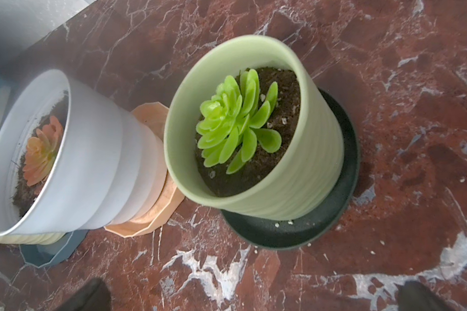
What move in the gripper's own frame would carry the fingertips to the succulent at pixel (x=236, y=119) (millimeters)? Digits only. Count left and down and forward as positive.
(11, -4, 105)
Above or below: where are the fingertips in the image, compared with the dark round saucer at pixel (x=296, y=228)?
below
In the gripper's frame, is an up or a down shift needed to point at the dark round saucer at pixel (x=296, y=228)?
down
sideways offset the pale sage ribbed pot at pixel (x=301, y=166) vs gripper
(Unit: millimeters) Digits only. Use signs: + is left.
-26
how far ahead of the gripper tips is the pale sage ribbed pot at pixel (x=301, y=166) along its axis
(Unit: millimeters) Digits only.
74
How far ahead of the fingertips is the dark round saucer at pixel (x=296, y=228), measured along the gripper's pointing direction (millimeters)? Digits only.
110
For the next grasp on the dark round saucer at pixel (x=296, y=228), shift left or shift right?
right
